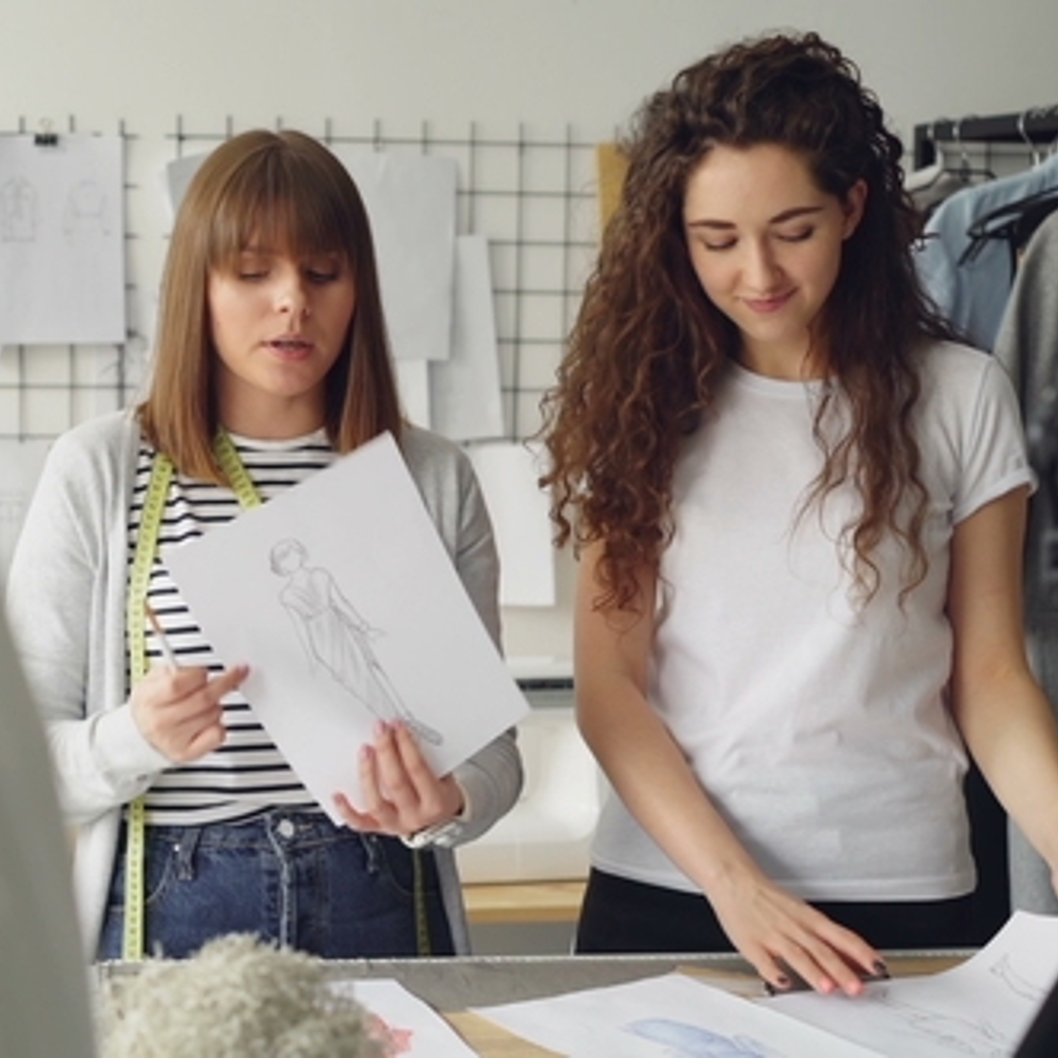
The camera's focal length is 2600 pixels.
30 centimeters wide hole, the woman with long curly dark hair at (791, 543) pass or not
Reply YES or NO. NO
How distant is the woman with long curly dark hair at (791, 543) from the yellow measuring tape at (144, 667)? 69.1 centimeters
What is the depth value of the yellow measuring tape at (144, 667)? 269.9 centimeters
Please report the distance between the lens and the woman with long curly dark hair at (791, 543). 273.8 centimeters
